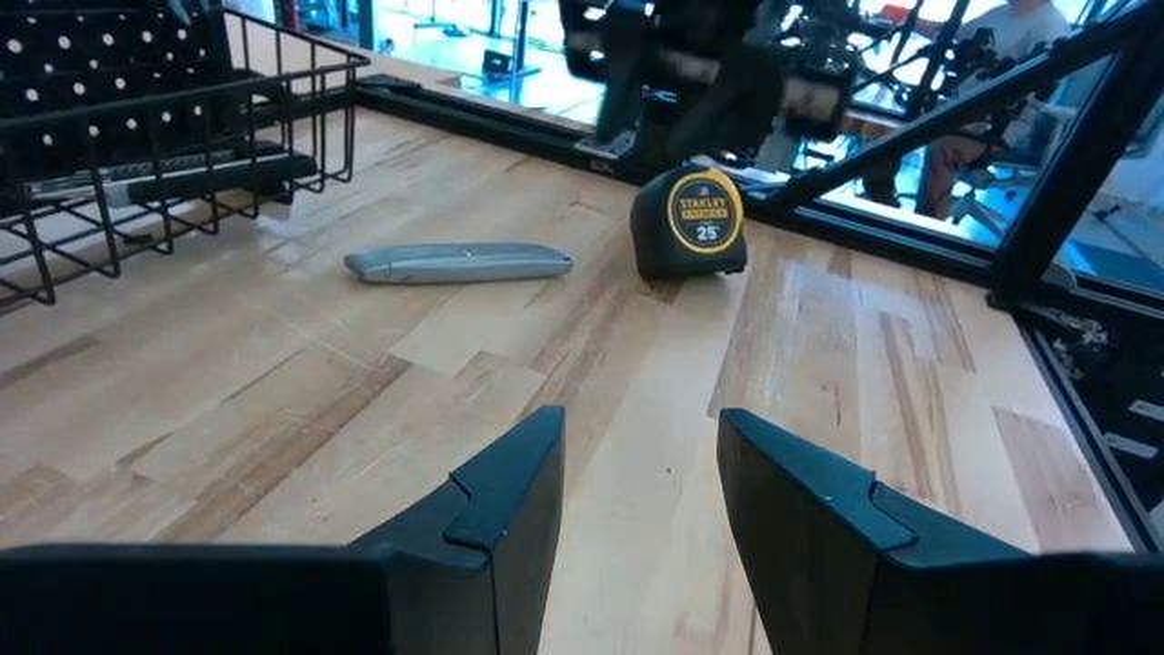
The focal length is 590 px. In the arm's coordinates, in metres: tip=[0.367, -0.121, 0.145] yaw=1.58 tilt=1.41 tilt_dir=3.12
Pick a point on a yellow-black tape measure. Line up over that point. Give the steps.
Yellow-black tape measure: pixel (699, 217)
Where the gripper would land: below the image
Error right in the image ~ 0.083 m
Error up in the image ~ 0.331 m
Image right, in the arm's axes = (cos(yaw), sin(yaw)) = (cos(1.58), sin(1.58)) = (-0.009, 1.000)
Image up, in the arm's axes = (-sin(yaw), cos(yaw)) = (-1.000, -0.009)
Move = error right * image right + error up * image up = 0.083 * (-0.009, 1.000) + 0.331 * (-1.000, -0.009) = (-0.332, 0.080) m
New position = tip + move = (0.367, -0.121) + (-0.332, 0.080) = (0.035, -0.041) m
Length of the move = sqrt((-0.332)**2 + 0.080**2) = 0.342 m
Lined up before moving (within 0.02 m)? 0.342 >= 0.02, so no
